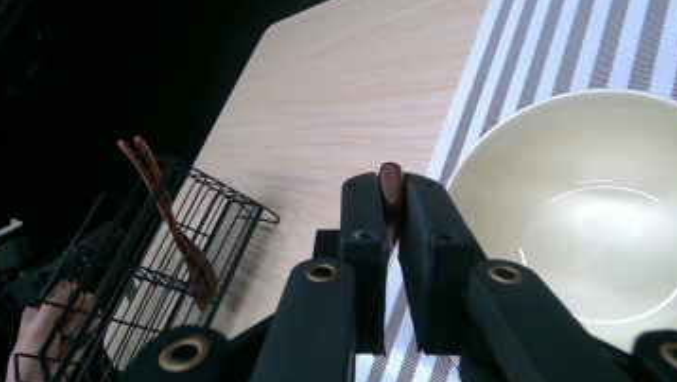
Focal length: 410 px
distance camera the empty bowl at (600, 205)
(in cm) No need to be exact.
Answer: 21 cm.
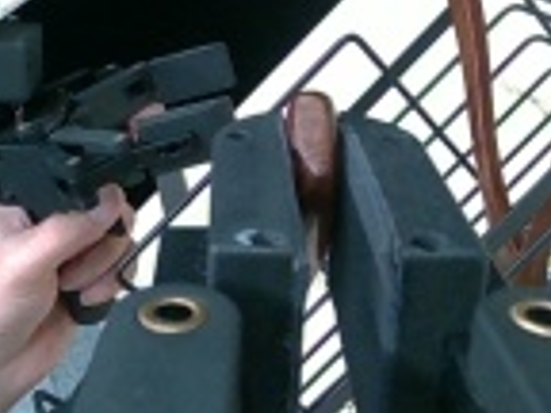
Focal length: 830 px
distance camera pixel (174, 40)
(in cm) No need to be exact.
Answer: 112 cm.
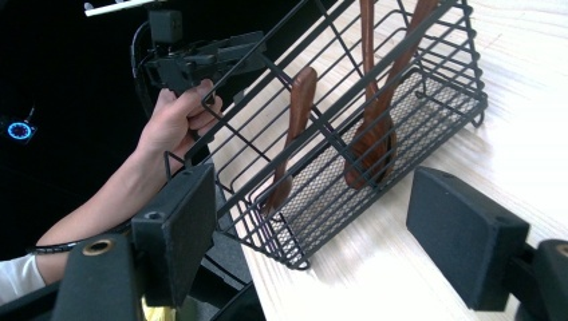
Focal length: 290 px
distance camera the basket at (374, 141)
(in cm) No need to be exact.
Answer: 21 cm.
